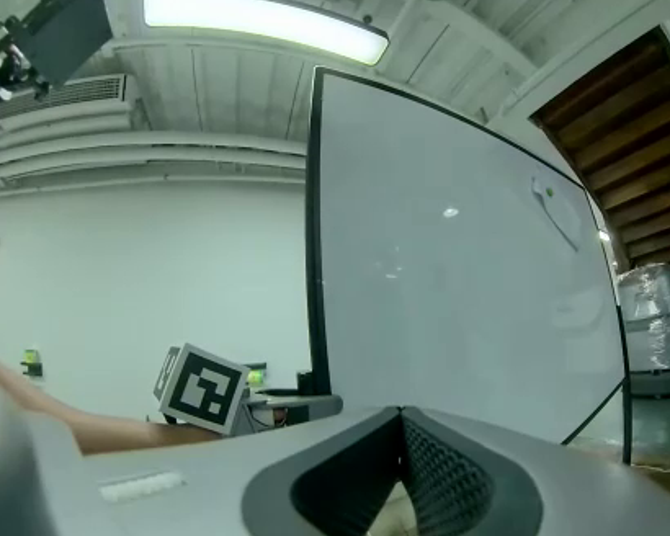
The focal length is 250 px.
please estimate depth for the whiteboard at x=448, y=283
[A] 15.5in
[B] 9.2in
[A] 15.5in
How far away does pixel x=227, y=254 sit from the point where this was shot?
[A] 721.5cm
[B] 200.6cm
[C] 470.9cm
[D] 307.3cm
[B] 200.6cm
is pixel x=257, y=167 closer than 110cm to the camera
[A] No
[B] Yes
[A] No
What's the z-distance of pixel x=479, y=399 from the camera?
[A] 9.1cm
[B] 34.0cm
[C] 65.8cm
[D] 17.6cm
[B] 34.0cm
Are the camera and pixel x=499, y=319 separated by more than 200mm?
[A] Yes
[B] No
[A] Yes
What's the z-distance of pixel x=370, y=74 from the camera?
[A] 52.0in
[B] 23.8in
[A] 52.0in
